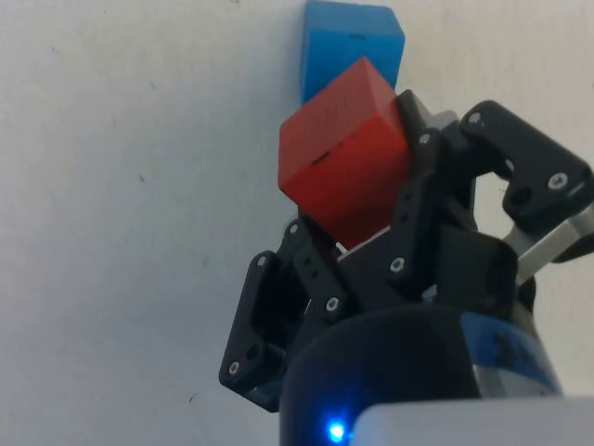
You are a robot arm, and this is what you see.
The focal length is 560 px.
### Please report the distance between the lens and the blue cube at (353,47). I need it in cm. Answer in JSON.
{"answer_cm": 29.0}

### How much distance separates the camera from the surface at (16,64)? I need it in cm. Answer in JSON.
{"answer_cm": 34.2}

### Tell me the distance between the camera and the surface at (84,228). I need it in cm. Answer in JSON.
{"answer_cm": 41.9}

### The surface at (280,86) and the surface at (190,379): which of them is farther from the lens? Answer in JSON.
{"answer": "surface at (190,379)"}

